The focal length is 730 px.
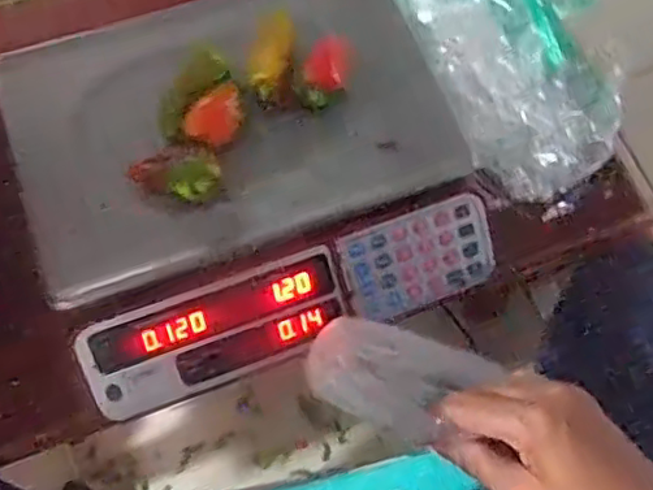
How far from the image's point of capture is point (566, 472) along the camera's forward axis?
1.191 ft

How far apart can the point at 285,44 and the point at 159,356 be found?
0.265 meters

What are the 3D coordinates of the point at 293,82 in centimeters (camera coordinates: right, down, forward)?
(-2.6, -13.0, 57.5)

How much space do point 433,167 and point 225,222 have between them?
6.80 inches

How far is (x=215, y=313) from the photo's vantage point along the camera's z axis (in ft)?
1.888

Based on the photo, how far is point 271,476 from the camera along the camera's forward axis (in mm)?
1005

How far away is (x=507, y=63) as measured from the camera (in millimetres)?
623

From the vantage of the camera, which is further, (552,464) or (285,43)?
(285,43)

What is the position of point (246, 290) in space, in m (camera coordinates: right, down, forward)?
(-0.063, 0.036, 0.579)

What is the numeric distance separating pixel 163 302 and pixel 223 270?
5.1cm

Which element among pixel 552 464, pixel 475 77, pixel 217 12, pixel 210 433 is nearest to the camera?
pixel 552 464

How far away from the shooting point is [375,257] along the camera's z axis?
1.937ft

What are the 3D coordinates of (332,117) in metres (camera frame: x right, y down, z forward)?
(0.005, -0.102, 0.575)

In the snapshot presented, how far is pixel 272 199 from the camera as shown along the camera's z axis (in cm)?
57.2

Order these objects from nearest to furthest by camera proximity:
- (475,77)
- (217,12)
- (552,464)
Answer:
1. (552,464)
2. (217,12)
3. (475,77)

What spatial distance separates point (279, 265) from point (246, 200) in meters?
0.058

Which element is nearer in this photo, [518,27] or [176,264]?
[176,264]

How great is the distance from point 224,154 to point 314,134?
7.3 centimetres

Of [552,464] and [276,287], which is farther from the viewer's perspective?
[276,287]

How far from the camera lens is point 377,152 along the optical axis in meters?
0.580

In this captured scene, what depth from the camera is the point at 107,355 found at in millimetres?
555

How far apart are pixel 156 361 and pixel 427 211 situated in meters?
0.246

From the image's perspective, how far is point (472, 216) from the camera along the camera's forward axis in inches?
23.72
